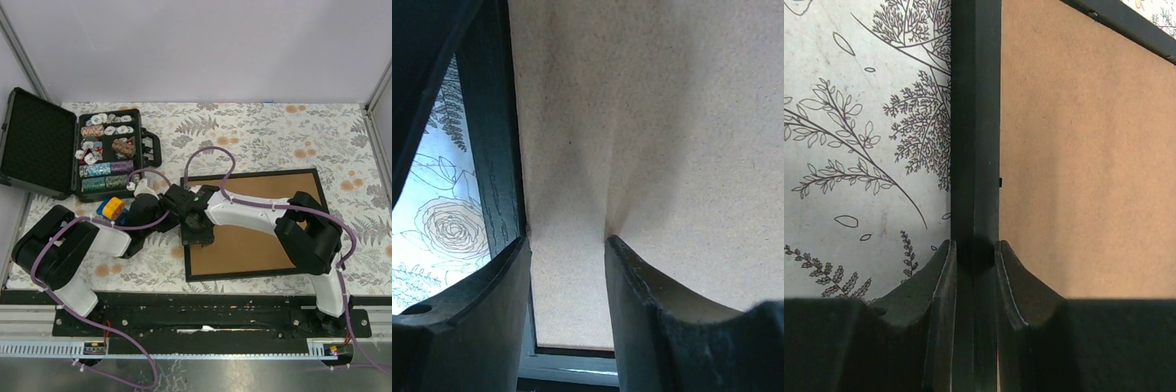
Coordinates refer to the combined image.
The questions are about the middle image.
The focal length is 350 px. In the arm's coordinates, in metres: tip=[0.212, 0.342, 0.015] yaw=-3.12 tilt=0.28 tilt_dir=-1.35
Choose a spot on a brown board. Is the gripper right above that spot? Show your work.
Brown board: pixel (709, 123)
Where the gripper would land: (568, 236)
Offset right in the image ≈ 0.048 m
Offset up in the image ≈ 0.053 m
Image right, in the arm's axes = (cos(yaw), sin(yaw)) = (cos(-3.12), sin(-3.12)) = (-1.000, -0.022)
Image up, in the arm's axes = (-sin(yaw), cos(yaw)) = (0.022, -1.000)
Move = offset right · image right + offset up · image up = 0.048 · (-1.000, -0.022) + 0.053 · (0.022, -1.000) = (-0.047, -0.054) m
New position = tip + move = (0.212, 0.342) + (-0.047, -0.054) = (0.165, 0.288) m
Length of the move = √((-0.047)² + (-0.054)²) = 0.072 m
Lined up (within 0.02 m)? 0.072 ≥ 0.02, so no
